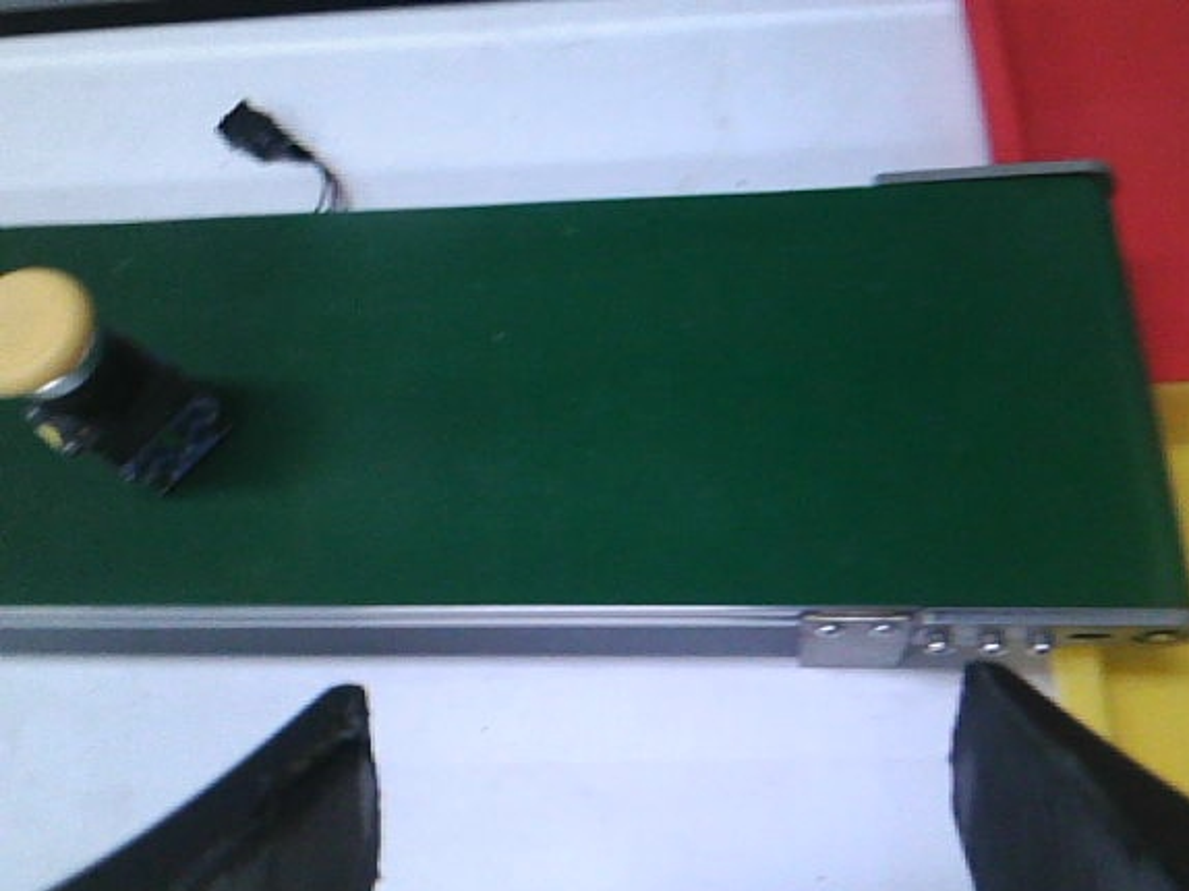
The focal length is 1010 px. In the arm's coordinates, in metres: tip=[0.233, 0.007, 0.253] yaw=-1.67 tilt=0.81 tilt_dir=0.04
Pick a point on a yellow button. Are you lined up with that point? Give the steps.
Yellow button: pixel (48, 320)
Going straight down, the gripper lands at: (787, 882)
Error right in the image ≈ -0.178 m
Error up in the image ≈ 0.140 m
Image right, in the arm's axes = (cos(yaw), sin(yaw)) = (cos(-1.67), sin(-1.67)) = (-0.099, -0.995)
Image up, in the arm's axes = (-sin(yaw), cos(yaw)) = (0.995, -0.099)
Move = error right × image right + error up × image up = -0.178 × (-0.099, -0.995) + 0.140 × (0.995, -0.099) = (0.157, 0.163) m
Goal = tip + move = (0.233, 0.007) + (0.157, 0.163) = (0.390, 0.170) m
Length of the move = √(0.157² + 0.163²) = 0.226 m
Lined up (within 0.02 m)? 0.226 ≥ 0.02, so no
